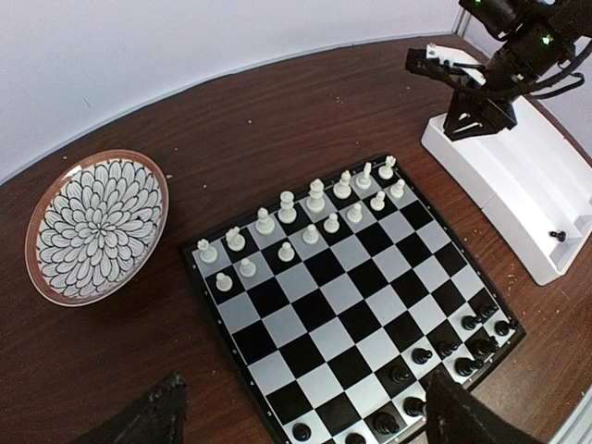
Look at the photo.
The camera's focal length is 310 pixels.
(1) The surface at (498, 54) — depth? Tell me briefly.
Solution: The depth is 26.8 centimetres.
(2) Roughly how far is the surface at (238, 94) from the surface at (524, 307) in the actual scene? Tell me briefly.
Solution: They're about 50.5 centimetres apart.
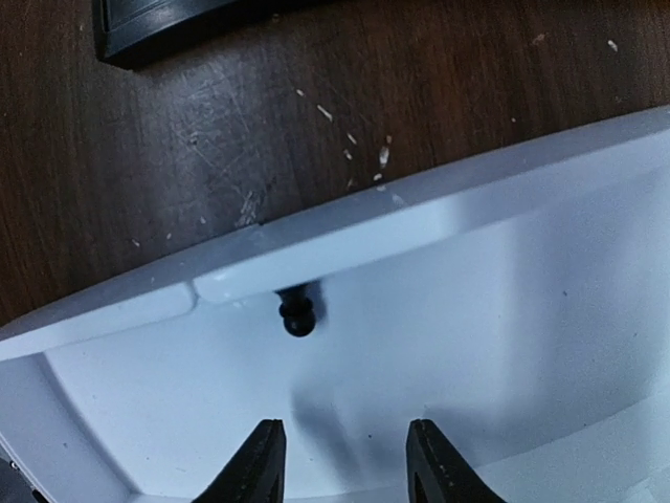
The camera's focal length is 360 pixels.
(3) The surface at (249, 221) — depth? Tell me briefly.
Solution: The depth is 9.1 centimetres.
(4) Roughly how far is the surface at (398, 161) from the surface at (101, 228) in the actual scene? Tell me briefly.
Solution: They're about 9.2 centimetres apart.
